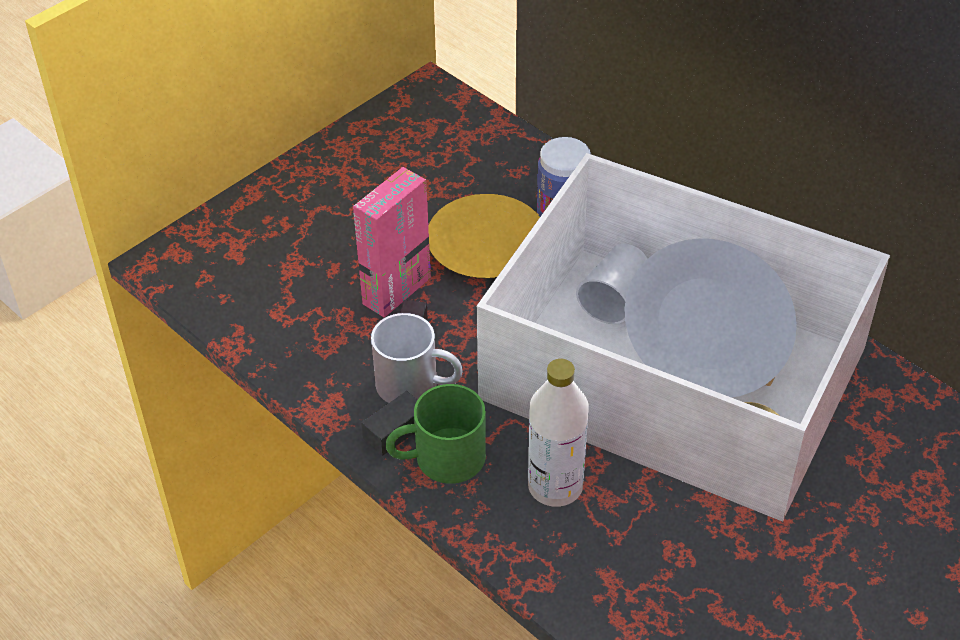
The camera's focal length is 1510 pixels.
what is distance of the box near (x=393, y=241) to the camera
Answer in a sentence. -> The range from the camera to the box near (x=393, y=241) is 1.90 m.
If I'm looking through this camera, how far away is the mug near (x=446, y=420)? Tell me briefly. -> The depth of the mug near (x=446, y=420) is 1.83 m.
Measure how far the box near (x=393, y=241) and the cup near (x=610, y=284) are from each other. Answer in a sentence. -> The cup near (x=610, y=284) lies at a distance from the box near (x=393, y=241) of about 0.28 m.
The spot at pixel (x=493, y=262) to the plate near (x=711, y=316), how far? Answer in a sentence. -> The real-world distance between the spot at pixel (x=493, y=262) and the plate near (x=711, y=316) is approximately 0.33 m.
